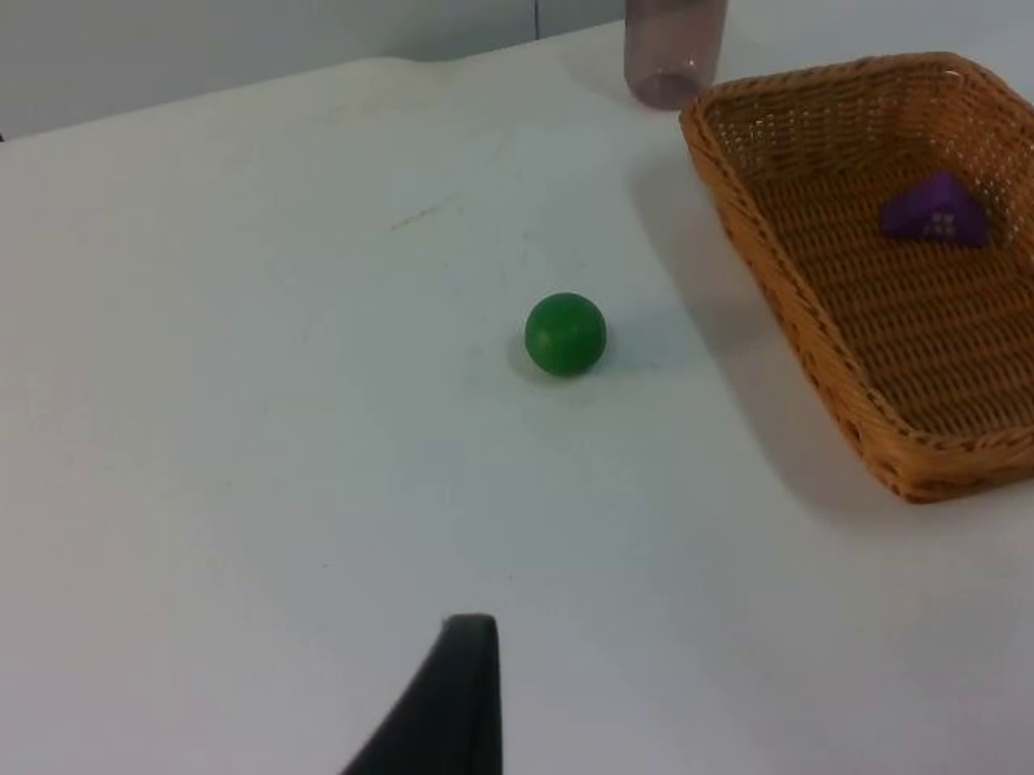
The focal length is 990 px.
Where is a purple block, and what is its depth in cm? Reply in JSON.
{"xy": [939, 210], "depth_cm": 57.8}
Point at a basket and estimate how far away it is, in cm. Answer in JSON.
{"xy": [910, 335], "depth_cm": 54.3}
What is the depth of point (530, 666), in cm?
42.8
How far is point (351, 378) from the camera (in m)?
0.543
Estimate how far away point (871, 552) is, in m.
0.463
